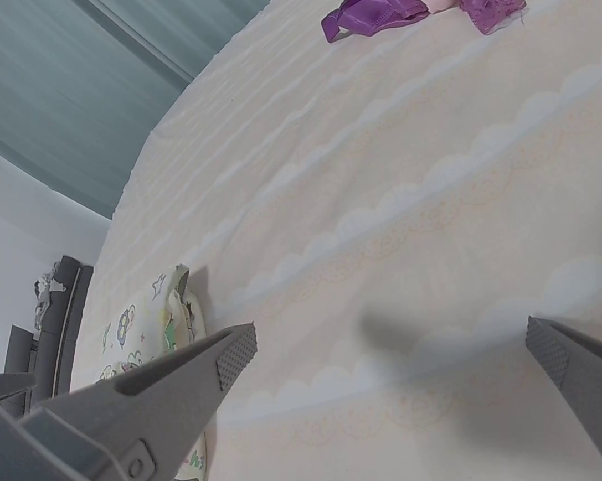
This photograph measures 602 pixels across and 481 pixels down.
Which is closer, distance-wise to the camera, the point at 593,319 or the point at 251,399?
the point at 593,319

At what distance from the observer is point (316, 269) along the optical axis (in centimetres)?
17.1

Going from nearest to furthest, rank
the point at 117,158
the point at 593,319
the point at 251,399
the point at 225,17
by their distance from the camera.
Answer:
the point at 593,319 < the point at 251,399 < the point at 225,17 < the point at 117,158

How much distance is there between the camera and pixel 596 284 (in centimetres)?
6.5

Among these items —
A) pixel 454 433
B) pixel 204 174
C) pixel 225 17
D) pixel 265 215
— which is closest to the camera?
pixel 454 433

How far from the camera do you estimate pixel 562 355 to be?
5.6 centimetres

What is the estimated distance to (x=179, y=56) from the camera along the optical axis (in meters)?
1.34

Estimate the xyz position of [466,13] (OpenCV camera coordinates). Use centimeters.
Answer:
(12.1, -17.6, 15.3)

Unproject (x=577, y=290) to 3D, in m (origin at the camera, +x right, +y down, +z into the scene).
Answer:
(0.092, 0.023, 0.070)

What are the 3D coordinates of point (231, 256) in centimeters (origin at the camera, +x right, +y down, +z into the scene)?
(-5.9, 1.4, 24.9)

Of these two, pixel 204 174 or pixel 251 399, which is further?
pixel 204 174

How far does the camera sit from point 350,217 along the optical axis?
165mm

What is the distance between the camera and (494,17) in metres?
0.12

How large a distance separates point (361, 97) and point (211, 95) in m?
0.57

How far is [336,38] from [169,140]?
65.9cm

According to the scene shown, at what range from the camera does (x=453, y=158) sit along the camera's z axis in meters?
0.12

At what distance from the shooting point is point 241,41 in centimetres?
78.5

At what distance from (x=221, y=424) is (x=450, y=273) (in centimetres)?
18.0

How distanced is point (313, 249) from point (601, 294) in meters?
0.15

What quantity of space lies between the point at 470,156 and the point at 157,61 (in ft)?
5.81

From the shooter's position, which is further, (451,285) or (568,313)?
(451,285)

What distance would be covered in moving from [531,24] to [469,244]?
15.0cm

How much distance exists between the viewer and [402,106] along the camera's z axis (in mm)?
165
